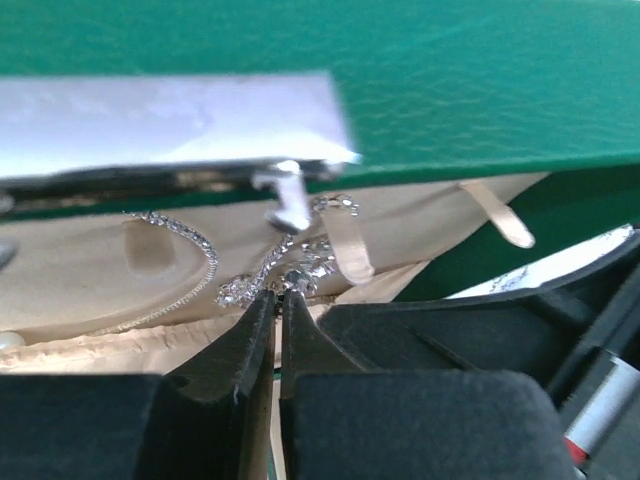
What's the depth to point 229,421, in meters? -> About 0.063 m.
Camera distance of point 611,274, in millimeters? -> Its depth is about 152 mm.
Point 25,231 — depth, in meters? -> That's 0.090 m.
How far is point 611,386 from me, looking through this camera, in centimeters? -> 12.3 cm or so.
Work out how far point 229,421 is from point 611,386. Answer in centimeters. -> Around 11.3 cm.
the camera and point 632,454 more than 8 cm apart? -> Yes
